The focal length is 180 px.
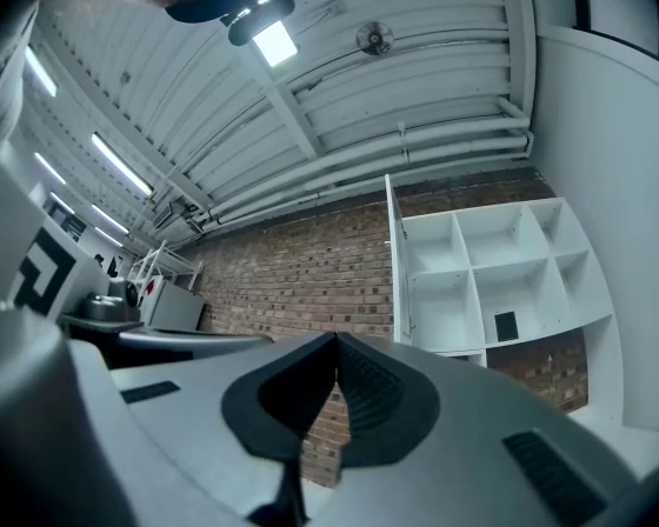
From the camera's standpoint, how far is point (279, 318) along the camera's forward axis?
52.78 inches

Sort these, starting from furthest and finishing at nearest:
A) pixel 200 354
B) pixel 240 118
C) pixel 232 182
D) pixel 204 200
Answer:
pixel 204 200
pixel 232 182
pixel 240 118
pixel 200 354

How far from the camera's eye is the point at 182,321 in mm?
1567

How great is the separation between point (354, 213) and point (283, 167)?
1035 mm

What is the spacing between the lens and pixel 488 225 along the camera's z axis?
76.6 cm

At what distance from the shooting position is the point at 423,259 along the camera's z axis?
38.16 inches

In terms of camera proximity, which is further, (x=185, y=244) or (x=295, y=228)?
(x=185, y=244)

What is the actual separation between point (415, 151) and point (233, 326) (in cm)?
212.8

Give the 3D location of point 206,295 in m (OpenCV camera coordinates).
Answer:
(-1.514, 0.416, 1.974)

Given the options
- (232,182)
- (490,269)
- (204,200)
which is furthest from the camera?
(204,200)

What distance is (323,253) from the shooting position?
1443mm

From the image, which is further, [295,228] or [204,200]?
[204,200]

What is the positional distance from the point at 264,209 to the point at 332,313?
1377 millimetres

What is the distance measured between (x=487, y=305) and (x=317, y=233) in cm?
135.5

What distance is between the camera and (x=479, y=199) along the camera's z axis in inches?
39.39

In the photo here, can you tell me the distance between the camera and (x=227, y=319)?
1.609m

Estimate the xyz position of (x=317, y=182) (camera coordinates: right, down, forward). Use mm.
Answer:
(-115, -711, 1478)

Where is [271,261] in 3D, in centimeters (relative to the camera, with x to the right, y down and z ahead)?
(-56.2, -1.3, 168.5)

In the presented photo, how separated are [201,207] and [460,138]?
3.248 m

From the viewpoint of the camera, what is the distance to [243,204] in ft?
6.723

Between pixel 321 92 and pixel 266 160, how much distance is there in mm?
954

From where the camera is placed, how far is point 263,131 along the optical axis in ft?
4.700

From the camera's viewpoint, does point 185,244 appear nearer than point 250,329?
No
